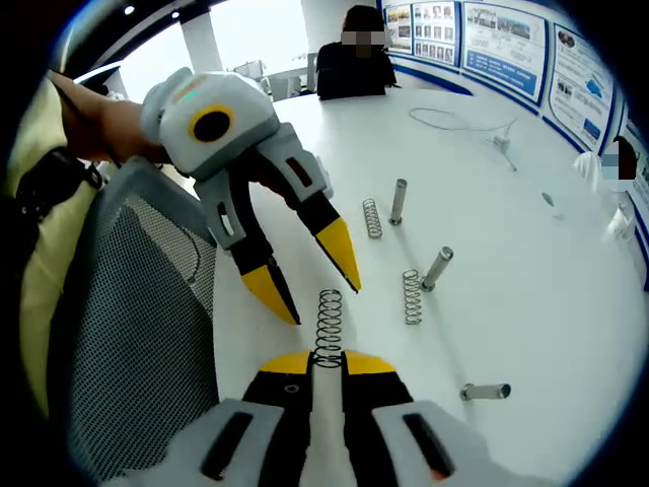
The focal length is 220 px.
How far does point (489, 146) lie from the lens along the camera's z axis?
0.35 meters

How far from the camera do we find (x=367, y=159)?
324 mm

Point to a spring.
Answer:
(329, 323)

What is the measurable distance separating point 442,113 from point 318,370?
67.9 cm

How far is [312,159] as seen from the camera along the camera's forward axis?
13.5cm

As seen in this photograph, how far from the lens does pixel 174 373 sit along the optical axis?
15.5 centimetres

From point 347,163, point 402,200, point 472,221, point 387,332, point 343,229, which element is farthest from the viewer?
point 347,163

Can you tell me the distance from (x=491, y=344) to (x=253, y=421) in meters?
0.21

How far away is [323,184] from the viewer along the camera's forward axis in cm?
13.4

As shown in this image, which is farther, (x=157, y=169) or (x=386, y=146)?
(x=386, y=146)

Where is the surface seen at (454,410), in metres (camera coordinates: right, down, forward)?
(0.110, 0.139, 0.122)

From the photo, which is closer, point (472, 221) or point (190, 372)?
point (190, 372)

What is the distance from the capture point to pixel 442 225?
9.20 inches

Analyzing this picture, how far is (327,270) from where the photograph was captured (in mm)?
217

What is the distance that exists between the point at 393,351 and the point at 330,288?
85 millimetres

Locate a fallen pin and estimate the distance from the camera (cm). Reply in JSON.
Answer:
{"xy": [485, 391], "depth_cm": 9.9}

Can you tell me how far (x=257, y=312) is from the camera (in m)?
0.20

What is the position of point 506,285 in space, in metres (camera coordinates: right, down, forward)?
(0.202, 0.040, 0.178)

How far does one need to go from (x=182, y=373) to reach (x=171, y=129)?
0.758 ft
